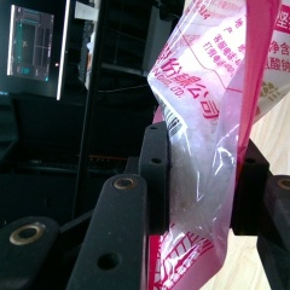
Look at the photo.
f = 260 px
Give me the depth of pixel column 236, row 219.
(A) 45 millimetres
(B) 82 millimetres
B

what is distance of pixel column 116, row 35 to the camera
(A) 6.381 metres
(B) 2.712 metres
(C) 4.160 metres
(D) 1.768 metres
D

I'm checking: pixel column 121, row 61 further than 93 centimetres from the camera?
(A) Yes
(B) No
A

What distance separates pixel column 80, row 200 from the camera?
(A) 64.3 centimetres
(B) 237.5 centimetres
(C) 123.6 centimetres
C

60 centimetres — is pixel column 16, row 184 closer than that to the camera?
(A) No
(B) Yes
A

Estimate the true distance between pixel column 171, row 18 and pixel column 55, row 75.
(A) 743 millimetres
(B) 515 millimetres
A

